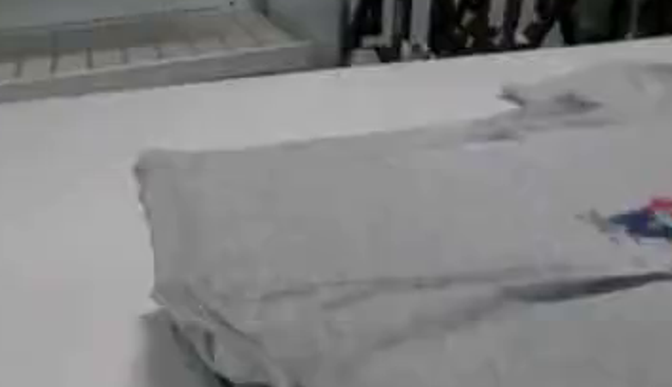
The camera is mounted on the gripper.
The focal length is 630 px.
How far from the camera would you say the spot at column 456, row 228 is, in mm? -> 397
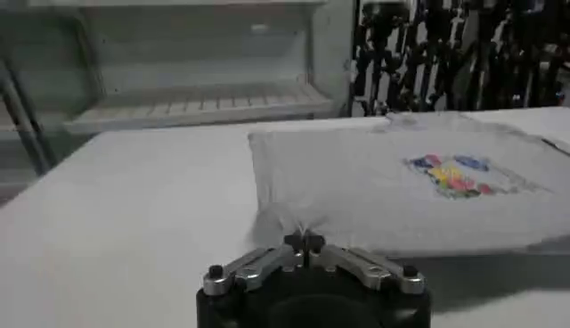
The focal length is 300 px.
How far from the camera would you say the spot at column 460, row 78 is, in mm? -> 1429
